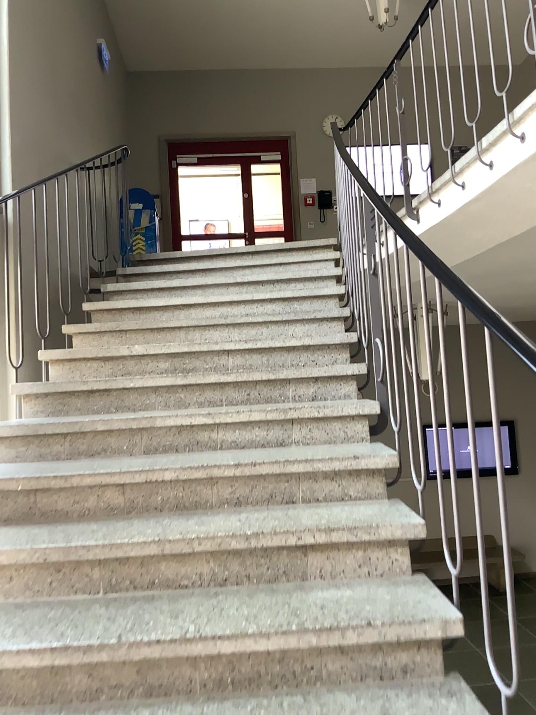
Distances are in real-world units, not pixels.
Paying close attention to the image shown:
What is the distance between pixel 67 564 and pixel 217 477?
55cm

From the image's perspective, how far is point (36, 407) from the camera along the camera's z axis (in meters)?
2.70

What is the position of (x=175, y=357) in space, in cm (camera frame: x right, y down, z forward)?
(-45, 4, 297)

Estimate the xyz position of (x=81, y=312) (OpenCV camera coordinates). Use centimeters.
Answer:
(-110, -22, 352)

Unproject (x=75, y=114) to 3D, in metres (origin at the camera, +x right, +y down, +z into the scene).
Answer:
(-1.57, -1.93, 4.89)

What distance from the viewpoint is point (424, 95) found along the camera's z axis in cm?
337

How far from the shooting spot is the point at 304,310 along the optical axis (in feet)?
11.3

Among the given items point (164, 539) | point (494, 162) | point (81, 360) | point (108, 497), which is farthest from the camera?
point (81, 360)

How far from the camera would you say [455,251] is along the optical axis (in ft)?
12.2

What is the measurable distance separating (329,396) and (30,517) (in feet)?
4.12

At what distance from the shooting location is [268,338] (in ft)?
10.2

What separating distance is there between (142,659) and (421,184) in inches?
117

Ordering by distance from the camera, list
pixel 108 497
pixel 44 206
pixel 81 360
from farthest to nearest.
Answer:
pixel 44 206 > pixel 81 360 > pixel 108 497

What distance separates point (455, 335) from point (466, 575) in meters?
0.62

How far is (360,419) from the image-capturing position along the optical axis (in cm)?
239

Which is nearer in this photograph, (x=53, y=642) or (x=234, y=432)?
(x=53, y=642)

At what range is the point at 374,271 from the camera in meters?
2.54

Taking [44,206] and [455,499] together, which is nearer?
[455,499]

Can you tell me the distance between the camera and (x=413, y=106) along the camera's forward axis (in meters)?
3.51

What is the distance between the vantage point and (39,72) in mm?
4137

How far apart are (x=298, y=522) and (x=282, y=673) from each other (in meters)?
0.46

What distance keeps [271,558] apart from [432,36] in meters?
2.82

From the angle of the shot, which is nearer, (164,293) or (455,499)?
(455,499)
